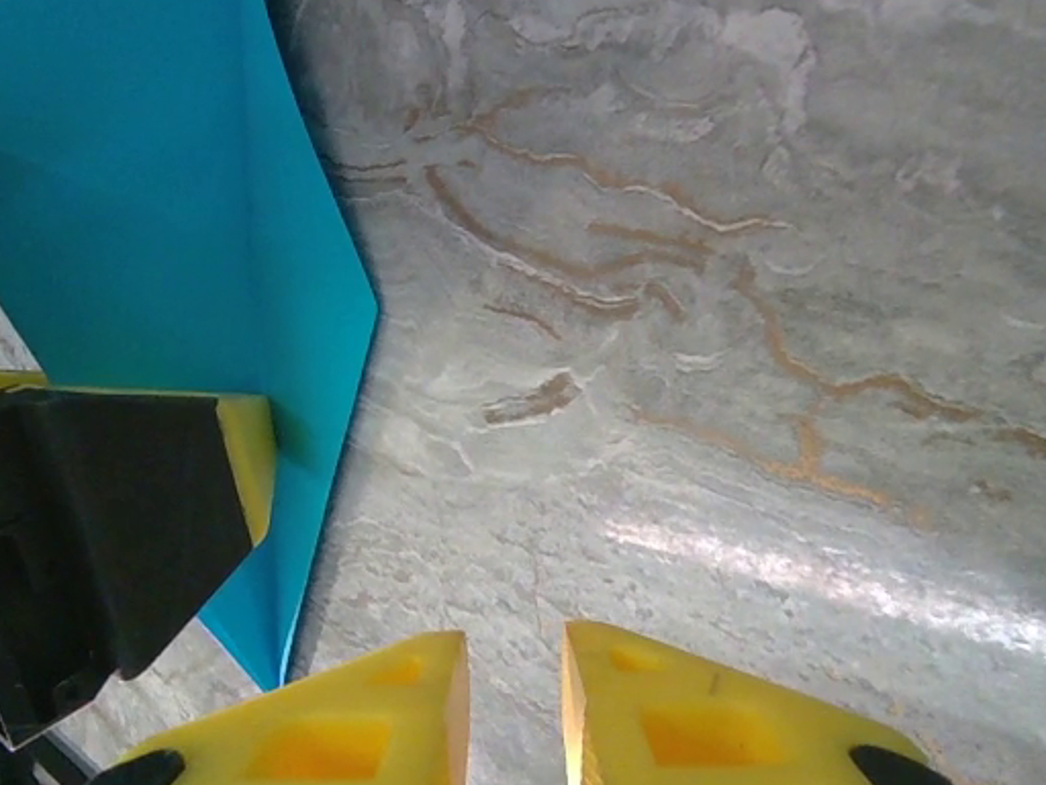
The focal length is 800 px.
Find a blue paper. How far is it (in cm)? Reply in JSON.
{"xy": [117, 158], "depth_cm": 17.9}
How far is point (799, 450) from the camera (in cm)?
12.0
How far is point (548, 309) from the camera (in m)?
0.14
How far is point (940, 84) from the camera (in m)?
0.10
